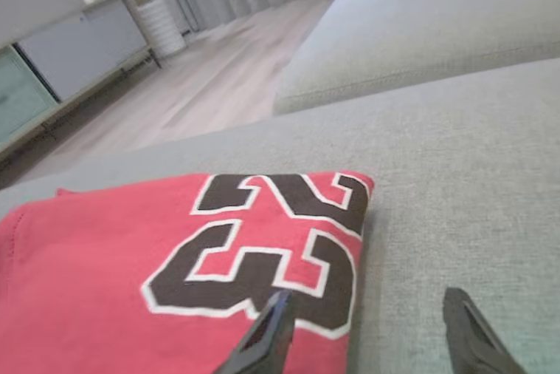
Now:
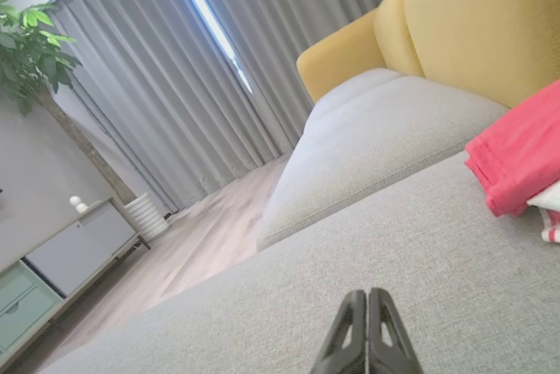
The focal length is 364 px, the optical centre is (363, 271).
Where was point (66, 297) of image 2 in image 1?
[62, 102]
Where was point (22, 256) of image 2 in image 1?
[14, 41]
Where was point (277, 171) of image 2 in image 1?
[319, 9]
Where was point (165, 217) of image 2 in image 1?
[183, 34]
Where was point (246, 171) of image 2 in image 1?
[285, 0]
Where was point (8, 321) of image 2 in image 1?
out of view
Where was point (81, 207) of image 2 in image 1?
out of view
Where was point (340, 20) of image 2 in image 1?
out of view
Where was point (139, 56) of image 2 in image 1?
out of view
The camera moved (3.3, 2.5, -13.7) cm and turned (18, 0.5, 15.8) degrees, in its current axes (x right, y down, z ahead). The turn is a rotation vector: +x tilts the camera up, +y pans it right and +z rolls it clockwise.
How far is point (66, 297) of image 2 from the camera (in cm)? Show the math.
Match in image 1: (62, 102)
Lens distortion: too large to triangulate
Depth ≈ 211.8 cm
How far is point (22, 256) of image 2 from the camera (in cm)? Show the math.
Match in image 1: (14, 41)
Lens distortion: too large to triangulate
Depth ≈ 195.6 cm
